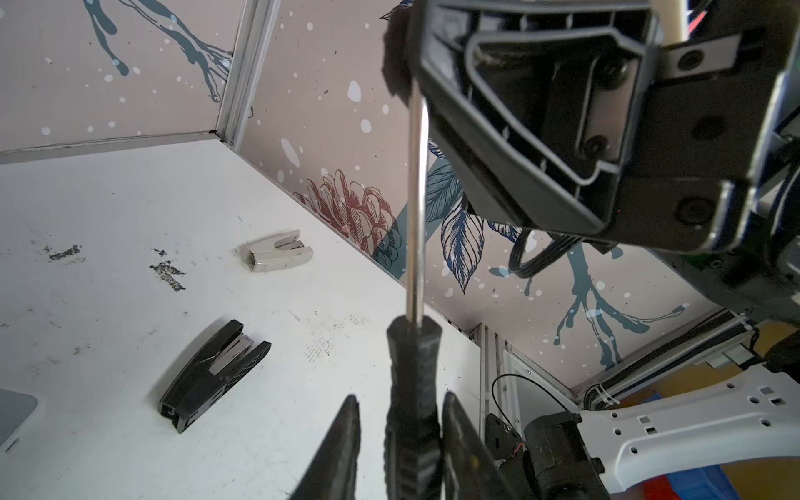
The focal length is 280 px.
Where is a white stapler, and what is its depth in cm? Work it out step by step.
Location: (277, 251)
Edges: (270, 235), (279, 270)
Size in pixels = √((279 − 270)² + (270 − 235)²) = 36 px
Physical size ≈ 5.5 cm
Depth = focal length × physical size / size in pixels = 280 × 5.5 / 36 = 42.8 cm
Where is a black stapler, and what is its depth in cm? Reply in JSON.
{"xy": [212, 371], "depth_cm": 28.5}
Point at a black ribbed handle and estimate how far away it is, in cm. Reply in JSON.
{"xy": [411, 363], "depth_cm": 7.7}
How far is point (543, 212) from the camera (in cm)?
8.9
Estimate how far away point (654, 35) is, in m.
0.082
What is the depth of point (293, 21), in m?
0.529
